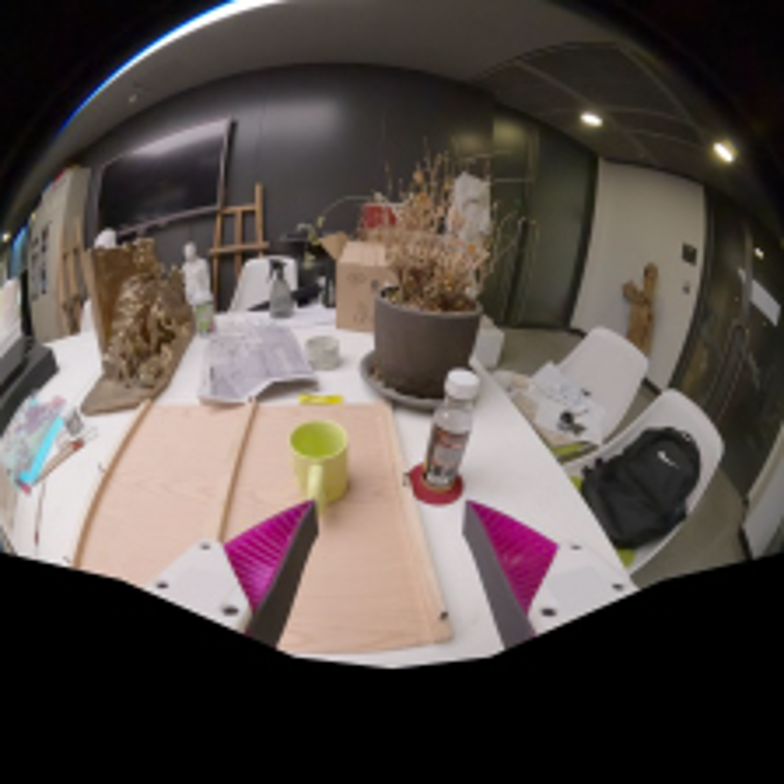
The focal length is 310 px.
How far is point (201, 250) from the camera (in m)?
2.008
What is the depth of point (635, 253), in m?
2.443
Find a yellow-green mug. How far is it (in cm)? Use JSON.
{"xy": [323, 474], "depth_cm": 35.9}
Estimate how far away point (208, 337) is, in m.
0.824
